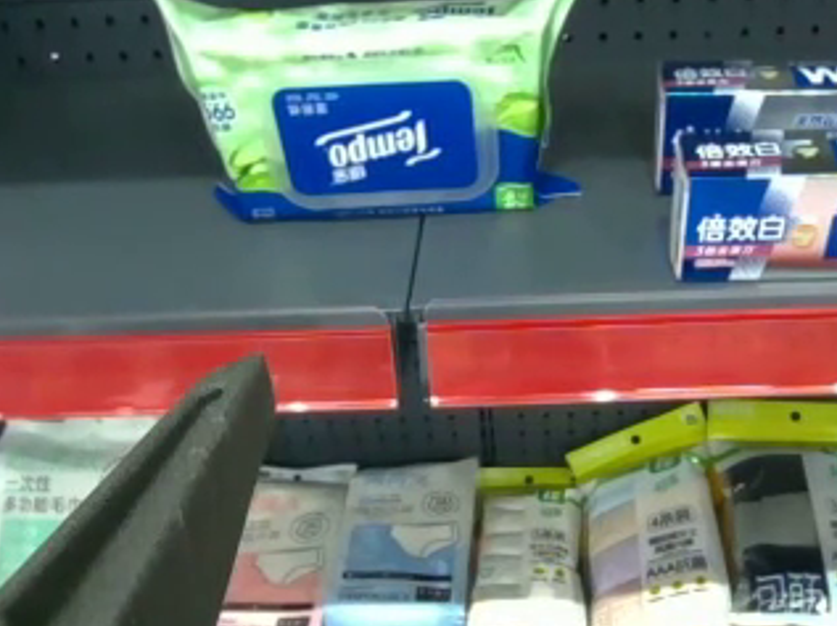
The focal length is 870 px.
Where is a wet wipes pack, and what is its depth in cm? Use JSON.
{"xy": [370, 101], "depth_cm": 40.3}
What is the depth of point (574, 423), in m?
0.816
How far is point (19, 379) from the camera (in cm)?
40.2
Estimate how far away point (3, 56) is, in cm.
59.2
